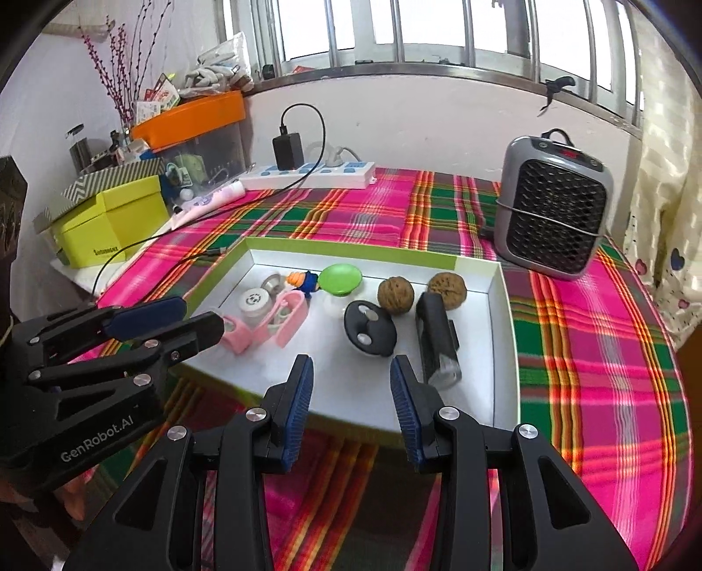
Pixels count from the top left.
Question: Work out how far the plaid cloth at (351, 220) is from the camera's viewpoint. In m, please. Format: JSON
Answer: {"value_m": 0.330}

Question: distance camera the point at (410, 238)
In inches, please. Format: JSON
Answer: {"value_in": 11.4}

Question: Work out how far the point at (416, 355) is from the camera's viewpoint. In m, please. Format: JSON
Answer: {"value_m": 0.182}

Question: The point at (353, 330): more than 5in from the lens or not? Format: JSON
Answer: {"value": true}

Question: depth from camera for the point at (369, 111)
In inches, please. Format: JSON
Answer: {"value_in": 18.3}

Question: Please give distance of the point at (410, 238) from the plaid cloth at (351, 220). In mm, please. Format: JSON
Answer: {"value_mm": 83}

